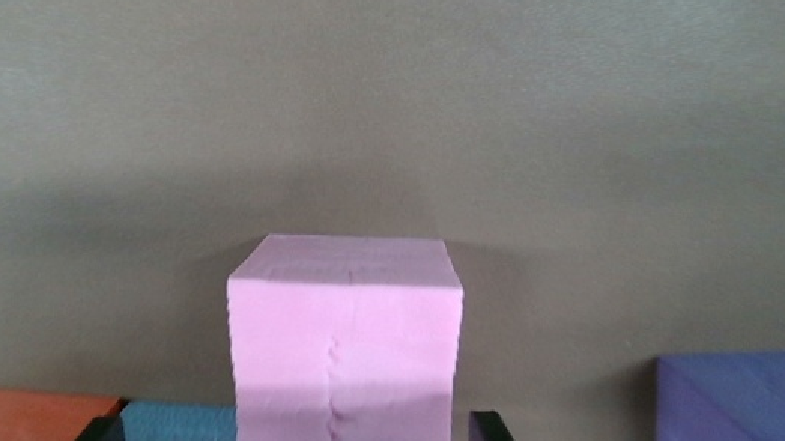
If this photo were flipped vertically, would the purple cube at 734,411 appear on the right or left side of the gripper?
Right.

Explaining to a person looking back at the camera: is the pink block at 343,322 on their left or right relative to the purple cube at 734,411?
Right.

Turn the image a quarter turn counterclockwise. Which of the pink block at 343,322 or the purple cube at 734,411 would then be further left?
The pink block.

